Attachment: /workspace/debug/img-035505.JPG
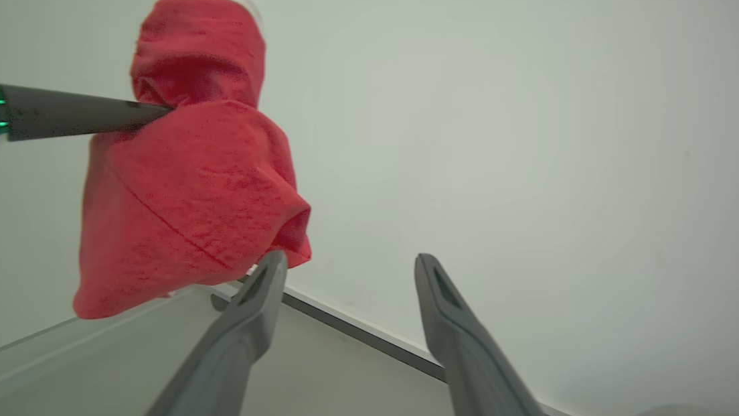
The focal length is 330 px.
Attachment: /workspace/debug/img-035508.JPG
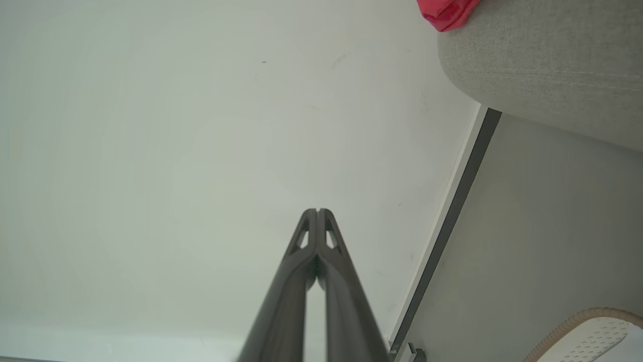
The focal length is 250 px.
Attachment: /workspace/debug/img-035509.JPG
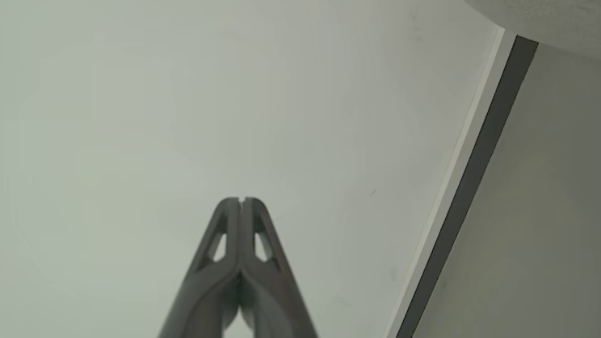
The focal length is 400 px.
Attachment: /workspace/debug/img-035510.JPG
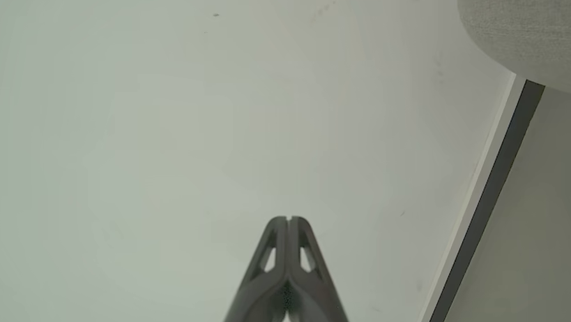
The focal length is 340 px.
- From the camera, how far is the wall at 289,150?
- 658 mm
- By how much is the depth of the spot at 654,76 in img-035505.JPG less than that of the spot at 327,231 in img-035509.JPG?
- 354 mm
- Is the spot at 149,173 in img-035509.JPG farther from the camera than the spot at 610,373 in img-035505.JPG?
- yes
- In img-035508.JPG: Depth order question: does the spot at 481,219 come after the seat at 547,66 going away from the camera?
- yes
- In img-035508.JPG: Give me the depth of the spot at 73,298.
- 835 mm
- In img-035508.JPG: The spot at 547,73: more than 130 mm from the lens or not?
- yes
